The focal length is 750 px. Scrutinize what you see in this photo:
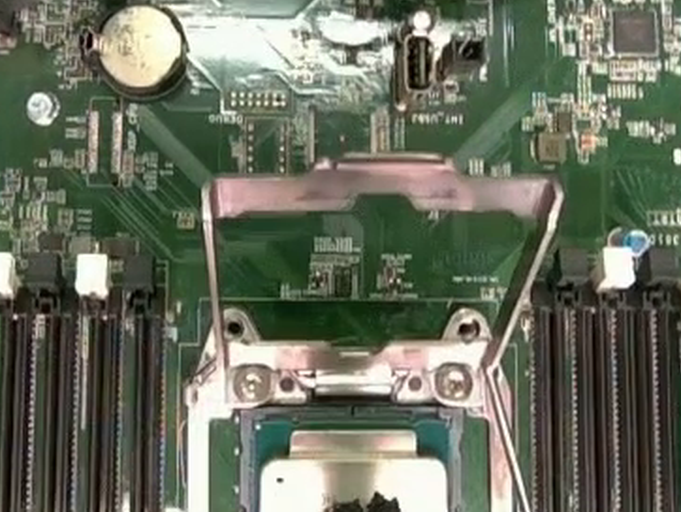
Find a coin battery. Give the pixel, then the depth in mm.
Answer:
(138, 46), 172 mm

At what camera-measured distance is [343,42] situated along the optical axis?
0.597 feet

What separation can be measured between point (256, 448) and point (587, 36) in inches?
5.08

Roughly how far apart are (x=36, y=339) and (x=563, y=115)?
0.137m

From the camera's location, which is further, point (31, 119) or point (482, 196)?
point (31, 119)

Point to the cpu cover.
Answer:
(371, 192)

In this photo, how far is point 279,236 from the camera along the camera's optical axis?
7.02 inches

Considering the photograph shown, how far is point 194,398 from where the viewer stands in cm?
17.2

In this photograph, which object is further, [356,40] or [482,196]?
[356,40]

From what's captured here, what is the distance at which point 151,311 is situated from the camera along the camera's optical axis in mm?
172

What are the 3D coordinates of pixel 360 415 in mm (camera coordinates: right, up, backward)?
(4, -36, -173)

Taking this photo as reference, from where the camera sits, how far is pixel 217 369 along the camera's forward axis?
17.0 cm

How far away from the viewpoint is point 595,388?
18.0 centimetres

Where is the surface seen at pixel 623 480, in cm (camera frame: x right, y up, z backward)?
(6.6, -5.2, -17.9)

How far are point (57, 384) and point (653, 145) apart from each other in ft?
0.508

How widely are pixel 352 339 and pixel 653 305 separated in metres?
0.069

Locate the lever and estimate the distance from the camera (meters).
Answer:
(518, 482), 0.179 meters

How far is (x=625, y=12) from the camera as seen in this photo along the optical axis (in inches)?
7.40

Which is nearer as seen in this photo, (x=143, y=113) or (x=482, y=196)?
(x=482, y=196)

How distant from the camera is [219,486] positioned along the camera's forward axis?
17.3 cm
